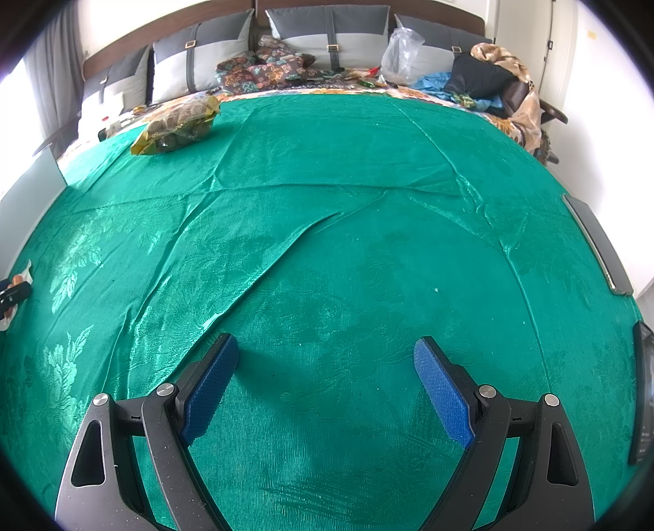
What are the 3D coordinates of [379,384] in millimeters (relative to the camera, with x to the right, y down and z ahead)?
(26, 53, 108)

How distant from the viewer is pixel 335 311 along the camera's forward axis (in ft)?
0.433

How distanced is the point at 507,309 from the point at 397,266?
0.079 m

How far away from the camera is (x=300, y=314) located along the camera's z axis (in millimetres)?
132

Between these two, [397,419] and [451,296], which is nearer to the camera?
[397,419]

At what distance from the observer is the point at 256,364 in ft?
0.375

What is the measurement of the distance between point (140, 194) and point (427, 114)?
46.0 centimetres

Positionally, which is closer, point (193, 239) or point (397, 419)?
point (397, 419)

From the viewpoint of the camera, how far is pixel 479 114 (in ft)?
2.287

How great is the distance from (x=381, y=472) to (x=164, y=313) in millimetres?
145

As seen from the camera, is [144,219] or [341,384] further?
[144,219]

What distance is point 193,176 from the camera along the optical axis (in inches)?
8.90

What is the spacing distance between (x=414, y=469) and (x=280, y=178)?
8.98 inches

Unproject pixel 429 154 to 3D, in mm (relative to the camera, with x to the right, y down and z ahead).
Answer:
(122, -134, 250)

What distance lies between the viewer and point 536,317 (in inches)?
4.81

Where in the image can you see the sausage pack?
(16,280)

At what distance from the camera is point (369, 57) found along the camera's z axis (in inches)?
33.13

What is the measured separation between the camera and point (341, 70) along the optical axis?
824 mm
